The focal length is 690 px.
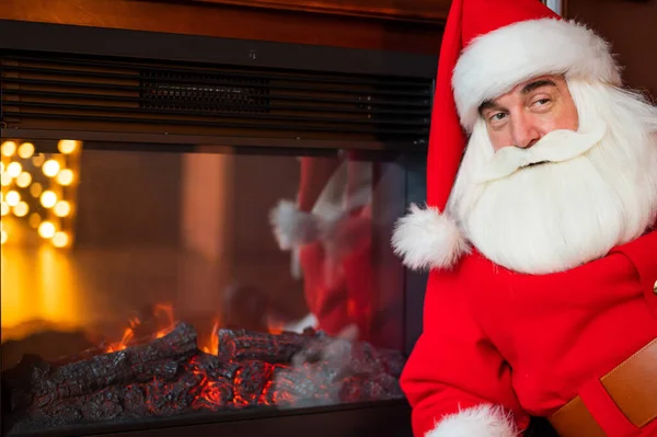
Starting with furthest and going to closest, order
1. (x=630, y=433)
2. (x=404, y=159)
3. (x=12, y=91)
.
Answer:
(x=404, y=159), (x=12, y=91), (x=630, y=433)

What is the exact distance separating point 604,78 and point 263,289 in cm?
85

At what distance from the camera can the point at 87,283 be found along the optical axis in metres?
1.49

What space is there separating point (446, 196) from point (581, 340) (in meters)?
0.34

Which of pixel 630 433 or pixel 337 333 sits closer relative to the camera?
pixel 630 433

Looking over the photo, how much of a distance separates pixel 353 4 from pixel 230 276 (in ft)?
2.17

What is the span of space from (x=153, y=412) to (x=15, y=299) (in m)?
0.37

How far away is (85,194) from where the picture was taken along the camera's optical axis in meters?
1.47

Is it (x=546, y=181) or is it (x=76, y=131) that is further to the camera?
(x=76, y=131)

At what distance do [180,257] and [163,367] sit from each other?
241 mm

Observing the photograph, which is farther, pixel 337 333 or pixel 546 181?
pixel 337 333

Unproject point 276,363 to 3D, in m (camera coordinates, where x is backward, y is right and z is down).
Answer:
(-1.59, -0.12, 0.33)

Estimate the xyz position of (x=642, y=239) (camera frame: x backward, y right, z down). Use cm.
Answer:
(-110, 50, 3)

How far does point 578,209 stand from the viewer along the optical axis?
3.63 feet

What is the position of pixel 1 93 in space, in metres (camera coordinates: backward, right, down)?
(-1.33, -0.63, -0.24)

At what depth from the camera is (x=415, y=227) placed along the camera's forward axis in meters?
1.24

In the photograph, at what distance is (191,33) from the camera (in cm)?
143

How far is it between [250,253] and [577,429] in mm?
792

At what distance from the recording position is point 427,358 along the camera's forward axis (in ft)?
4.06

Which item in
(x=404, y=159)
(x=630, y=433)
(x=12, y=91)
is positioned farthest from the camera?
(x=404, y=159)

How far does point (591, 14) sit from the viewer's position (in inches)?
63.9

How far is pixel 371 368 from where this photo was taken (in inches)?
64.2

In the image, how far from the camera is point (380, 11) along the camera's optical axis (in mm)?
1508
